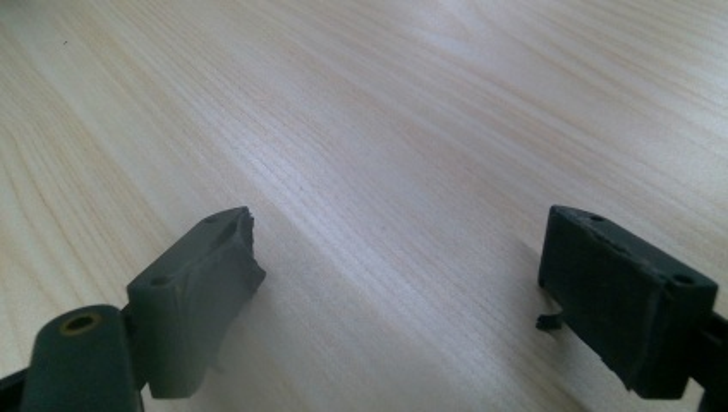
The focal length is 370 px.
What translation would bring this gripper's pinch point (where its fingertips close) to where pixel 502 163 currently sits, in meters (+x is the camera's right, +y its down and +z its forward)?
(0.037, -0.020, 0.011)

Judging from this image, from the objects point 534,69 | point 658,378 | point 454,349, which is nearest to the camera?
point 658,378

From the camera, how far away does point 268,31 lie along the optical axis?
0.157 m

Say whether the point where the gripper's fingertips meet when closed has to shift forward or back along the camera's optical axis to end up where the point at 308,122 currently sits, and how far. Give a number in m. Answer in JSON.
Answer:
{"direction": "forward", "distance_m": 0.020}

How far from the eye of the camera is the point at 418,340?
9.6 centimetres

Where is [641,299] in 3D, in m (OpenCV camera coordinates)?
(0.047, 0.016, 0.063)

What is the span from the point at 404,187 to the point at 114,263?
0.089 m

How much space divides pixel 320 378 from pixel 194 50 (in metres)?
0.135

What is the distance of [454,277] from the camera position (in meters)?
0.105

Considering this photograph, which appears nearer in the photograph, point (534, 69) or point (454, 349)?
point (454, 349)

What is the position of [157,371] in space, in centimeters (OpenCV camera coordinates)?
(-3.4, 2.7, 6.1)

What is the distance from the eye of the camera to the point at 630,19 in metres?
0.159

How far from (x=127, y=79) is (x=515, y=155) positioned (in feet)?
0.483

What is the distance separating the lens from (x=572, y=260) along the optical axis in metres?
0.079

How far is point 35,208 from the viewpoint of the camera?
11.6 cm

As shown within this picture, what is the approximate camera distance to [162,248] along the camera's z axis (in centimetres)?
10.9

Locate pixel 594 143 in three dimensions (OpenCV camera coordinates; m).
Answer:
(0.079, -0.021, 0.127)

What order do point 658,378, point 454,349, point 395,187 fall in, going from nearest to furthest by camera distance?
point 658,378, point 454,349, point 395,187

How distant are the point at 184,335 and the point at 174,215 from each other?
65 millimetres

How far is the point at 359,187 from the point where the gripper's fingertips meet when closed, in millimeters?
17

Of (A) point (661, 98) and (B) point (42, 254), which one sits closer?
(B) point (42, 254)

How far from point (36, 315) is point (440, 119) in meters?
0.134

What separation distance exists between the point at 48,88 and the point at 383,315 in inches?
5.97

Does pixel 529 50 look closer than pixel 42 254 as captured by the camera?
No

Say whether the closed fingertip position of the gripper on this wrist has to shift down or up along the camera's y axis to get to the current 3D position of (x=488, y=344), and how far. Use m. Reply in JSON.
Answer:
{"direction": "down", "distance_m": 0.029}

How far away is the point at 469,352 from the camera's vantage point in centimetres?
9.5

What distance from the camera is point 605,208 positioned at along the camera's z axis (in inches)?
4.51
